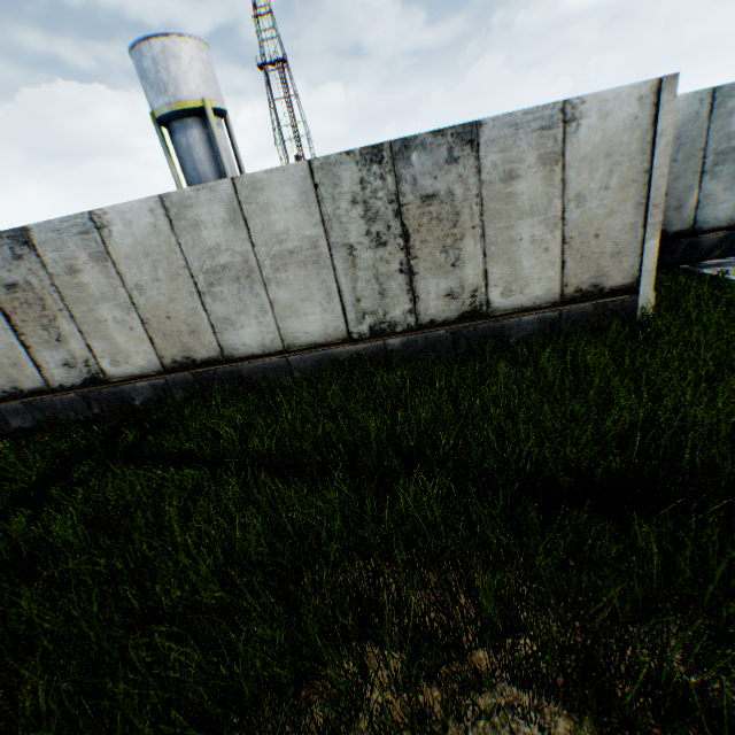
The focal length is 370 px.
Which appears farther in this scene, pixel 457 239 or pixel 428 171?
pixel 457 239

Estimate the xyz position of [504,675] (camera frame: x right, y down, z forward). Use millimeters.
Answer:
(939, 2111, 2516)

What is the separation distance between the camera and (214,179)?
21.9 metres

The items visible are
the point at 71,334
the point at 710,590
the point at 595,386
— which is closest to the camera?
the point at 710,590

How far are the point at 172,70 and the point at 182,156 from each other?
13.1 feet

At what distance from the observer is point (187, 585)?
3.09 m

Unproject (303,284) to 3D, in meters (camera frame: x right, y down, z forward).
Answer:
(-1.09, -1.42, 6.27)

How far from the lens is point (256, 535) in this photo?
345cm

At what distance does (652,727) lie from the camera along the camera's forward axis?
2158mm

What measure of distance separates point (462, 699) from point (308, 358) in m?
5.31

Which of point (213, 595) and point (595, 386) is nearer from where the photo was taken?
point (213, 595)

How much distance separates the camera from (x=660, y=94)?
4.98 m

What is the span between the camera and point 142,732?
2.19 metres

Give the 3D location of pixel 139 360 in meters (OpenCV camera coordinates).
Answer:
(-4.33, -0.14, 6.99)

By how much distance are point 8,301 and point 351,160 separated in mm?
6581

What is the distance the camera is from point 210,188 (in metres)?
5.70

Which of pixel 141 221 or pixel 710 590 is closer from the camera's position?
pixel 710 590

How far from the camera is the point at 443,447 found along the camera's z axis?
4.12 meters

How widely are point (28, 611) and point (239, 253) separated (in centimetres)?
502

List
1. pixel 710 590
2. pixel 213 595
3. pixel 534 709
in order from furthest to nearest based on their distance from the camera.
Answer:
1. pixel 213 595
2. pixel 710 590
3. pixel 534 709

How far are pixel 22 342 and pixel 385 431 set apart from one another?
7229 mm

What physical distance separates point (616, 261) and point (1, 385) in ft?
38.0

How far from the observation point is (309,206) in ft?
18.9
